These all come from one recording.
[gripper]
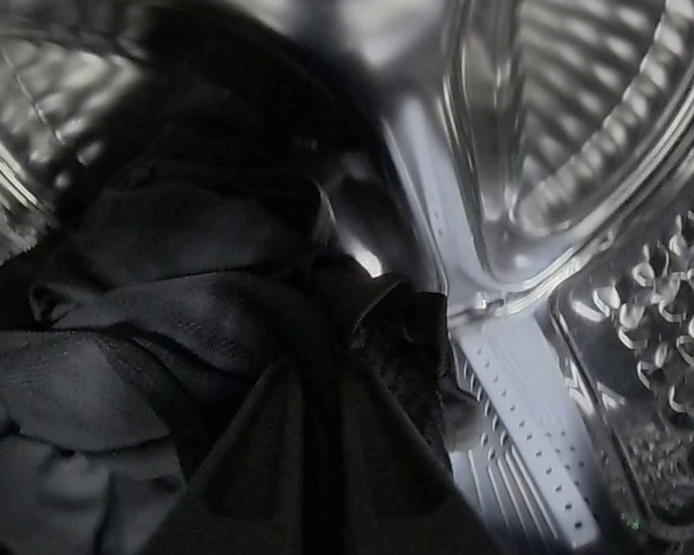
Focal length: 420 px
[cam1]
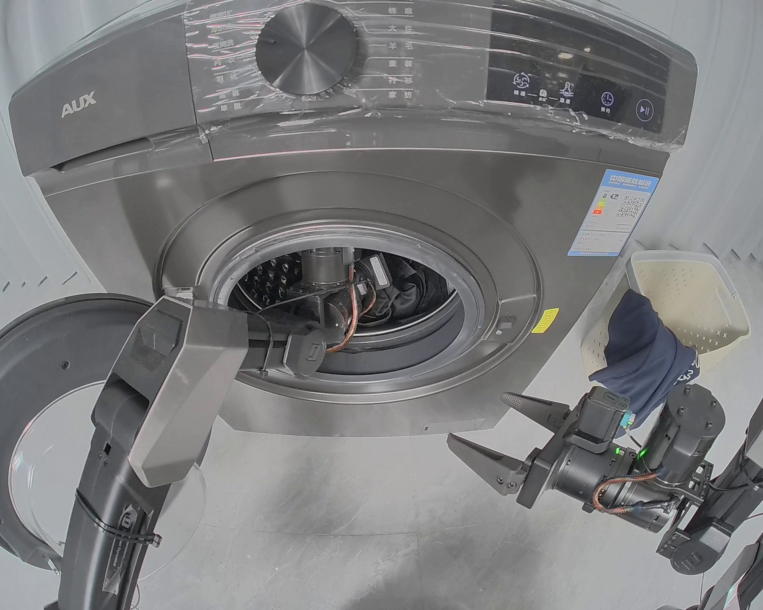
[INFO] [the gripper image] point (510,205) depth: 24 centimetres
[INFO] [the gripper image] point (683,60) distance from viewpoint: 18 centimetres
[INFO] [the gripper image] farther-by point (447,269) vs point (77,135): 7 centimetres
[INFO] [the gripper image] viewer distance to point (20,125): 18 centimetres
